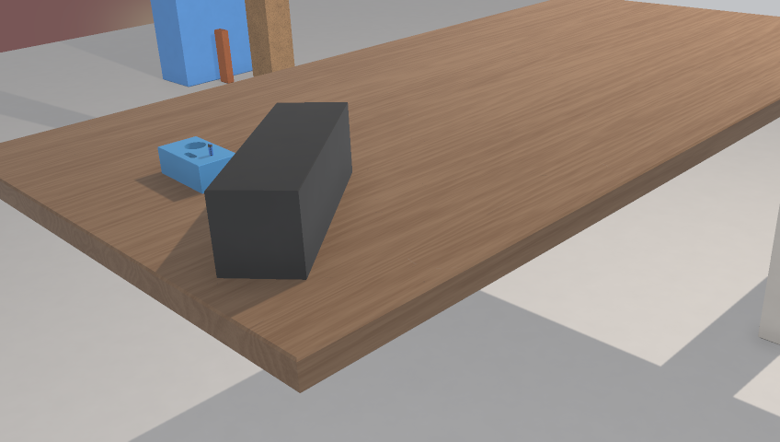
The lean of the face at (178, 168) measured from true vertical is 0 deg.
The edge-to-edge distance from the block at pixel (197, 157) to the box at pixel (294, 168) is 0.04 m.
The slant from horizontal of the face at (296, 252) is 90 deg.
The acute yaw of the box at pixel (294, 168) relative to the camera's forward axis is 8 deg.
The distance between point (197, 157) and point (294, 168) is 0.22 m.
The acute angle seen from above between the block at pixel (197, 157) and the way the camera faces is 41 deg.
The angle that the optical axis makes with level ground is 25 deg.
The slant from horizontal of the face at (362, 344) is 90 deg.
